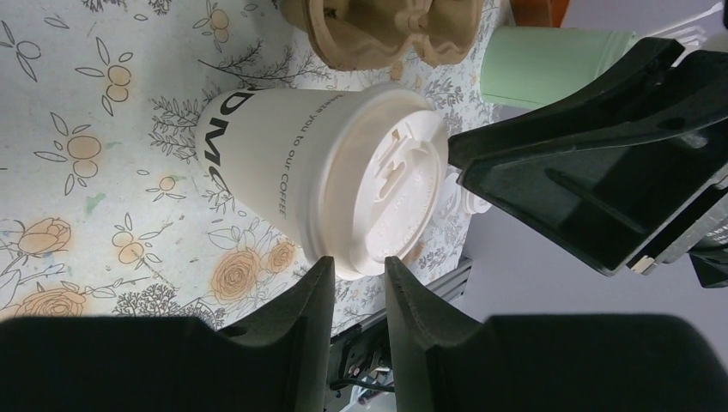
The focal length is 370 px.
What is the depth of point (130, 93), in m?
0.175
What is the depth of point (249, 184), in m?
0.173
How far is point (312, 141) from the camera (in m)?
0.145
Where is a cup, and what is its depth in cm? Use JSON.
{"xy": [327, 156], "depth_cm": 13.6}
